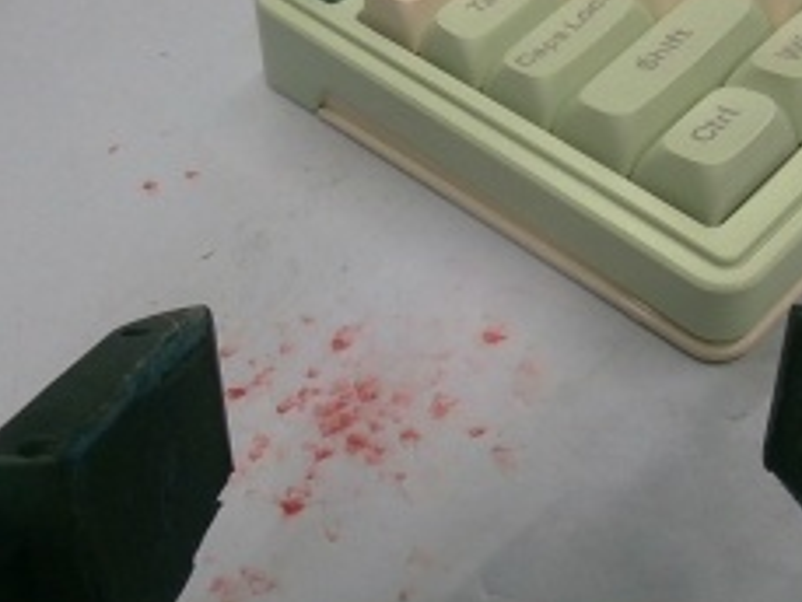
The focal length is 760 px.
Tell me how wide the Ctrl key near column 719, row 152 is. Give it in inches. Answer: 0.9 inches
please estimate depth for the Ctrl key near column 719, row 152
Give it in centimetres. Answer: 12.1 centimetres
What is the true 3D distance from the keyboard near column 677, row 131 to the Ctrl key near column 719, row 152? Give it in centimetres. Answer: 0.9 centimetres
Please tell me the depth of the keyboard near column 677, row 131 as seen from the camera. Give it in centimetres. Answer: 12.6 centimetres
